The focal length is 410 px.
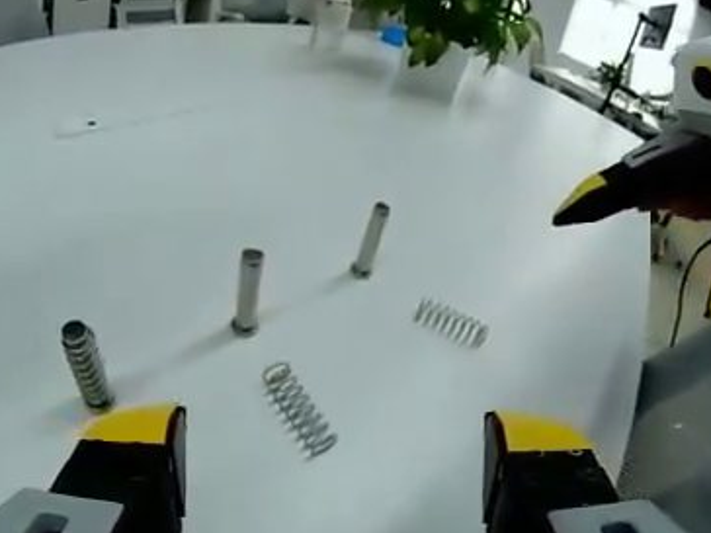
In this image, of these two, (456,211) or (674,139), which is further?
(456,211)

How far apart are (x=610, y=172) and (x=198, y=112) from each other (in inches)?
18.16

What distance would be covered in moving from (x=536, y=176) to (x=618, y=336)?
33.4cm

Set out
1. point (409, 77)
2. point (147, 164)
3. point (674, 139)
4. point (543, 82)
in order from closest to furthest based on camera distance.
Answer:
point (674, 139) < point (147, 164) < point (409, 77) < point (543, 82)

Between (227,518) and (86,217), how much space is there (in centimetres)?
24.6

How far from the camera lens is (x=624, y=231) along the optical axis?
522 mm

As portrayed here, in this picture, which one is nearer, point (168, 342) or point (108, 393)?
point (108, 393)

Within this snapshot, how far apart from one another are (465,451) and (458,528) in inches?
1.87

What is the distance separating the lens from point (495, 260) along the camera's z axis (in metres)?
0.370

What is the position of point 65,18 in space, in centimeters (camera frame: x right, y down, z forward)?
(-190.3, -156.8, 183.1)

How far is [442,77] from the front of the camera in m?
0.762

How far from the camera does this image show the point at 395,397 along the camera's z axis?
0.231 metres

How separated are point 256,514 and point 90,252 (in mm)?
207

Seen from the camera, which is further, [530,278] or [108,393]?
[530,278]

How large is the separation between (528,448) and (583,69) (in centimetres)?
581.3

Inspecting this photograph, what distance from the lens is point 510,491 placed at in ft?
0.240

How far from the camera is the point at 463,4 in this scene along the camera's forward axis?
0.630 m

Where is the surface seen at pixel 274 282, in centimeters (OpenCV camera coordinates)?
(-5.5, 1.1, 27.9)

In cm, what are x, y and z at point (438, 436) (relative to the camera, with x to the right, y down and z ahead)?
(4.7, 9.6, 21.6)

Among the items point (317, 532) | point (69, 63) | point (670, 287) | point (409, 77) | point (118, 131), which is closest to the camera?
point (317, 532)

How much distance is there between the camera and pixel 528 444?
0.290ft

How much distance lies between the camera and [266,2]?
2.232 metres

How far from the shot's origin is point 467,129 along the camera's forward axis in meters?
0.677
